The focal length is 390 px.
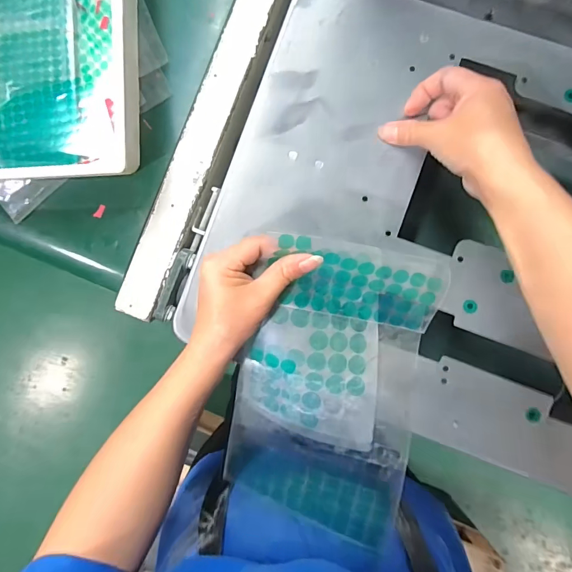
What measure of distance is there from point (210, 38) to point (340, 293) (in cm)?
34.8

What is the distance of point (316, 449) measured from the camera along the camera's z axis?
33.4cm

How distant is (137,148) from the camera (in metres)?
0.423

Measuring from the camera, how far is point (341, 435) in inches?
12.83

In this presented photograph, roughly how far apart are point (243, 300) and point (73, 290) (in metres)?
1.841

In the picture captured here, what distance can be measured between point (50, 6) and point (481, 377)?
60.5 cm

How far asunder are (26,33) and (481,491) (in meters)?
1.616

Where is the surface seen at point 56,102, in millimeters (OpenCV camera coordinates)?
(-277, -221, 403)

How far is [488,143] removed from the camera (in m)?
0.266

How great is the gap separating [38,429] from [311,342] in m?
1.279

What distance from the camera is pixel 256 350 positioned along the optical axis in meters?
0.317

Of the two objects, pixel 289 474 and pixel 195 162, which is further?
pixel 195 162

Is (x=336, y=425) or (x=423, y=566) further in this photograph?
(x=423, y=566)

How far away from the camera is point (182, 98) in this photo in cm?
42.8

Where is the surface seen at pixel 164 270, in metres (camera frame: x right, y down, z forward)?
(-0.147, -0.021, 0.444)

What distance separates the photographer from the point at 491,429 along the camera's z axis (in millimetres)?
367

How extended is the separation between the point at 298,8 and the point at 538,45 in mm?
205

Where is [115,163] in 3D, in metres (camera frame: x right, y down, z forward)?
(-0.157, -0.113, 0.322)

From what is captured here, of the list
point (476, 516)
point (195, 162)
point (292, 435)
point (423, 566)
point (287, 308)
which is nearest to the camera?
point (287, 308)

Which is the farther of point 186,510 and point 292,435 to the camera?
point 186,510

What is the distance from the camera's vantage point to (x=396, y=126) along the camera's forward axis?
0.322 meters

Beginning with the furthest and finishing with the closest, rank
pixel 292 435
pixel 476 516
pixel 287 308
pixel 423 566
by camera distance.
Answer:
pixel 476 516 > pixel 423 566 > pixel 292 435 > pixel 287 308

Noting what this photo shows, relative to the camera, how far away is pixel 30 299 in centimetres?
172.0
